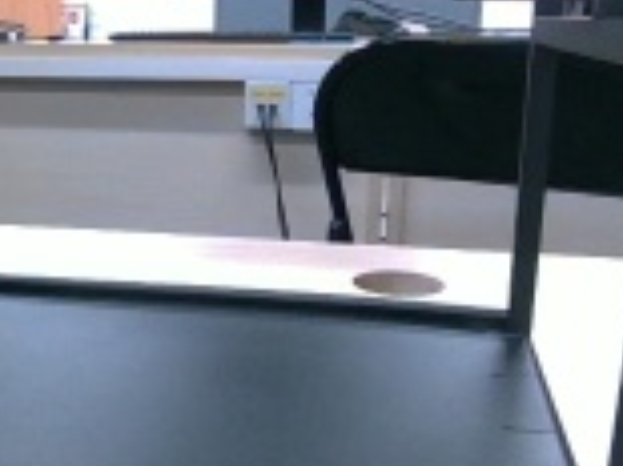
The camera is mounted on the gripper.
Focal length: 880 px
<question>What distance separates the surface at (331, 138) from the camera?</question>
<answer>45.1 inches or so.</answer>
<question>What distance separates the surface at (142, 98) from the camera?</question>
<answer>65.4 inches or so.</answer>
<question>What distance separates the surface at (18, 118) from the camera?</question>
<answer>66.7 inches or so.</answer>
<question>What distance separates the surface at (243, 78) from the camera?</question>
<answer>64.2 inches or so.</answer>
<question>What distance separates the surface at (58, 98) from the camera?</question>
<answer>66.1 inches or so.</answer>
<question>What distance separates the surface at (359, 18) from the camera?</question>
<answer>82.5 inches or so.</answer>
